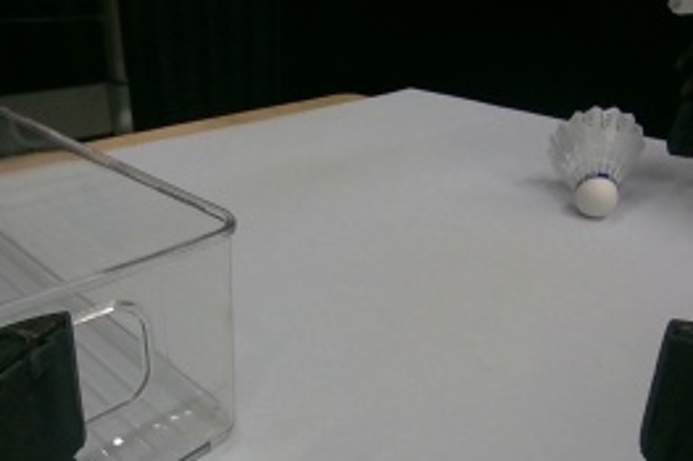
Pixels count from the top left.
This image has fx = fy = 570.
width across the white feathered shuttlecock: 5.7 cm
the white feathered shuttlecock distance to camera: 39.4 cm
